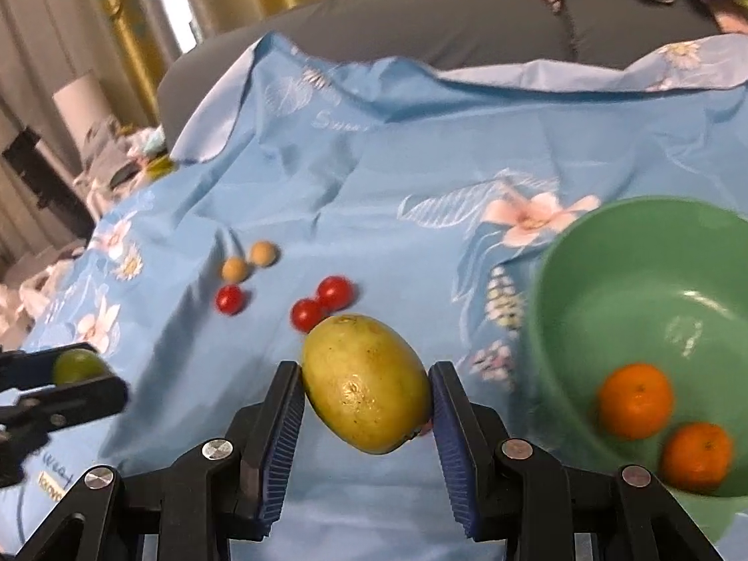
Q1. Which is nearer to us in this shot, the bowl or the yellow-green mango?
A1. The yellow-green mango is nearer.

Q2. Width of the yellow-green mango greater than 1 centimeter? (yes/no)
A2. yes

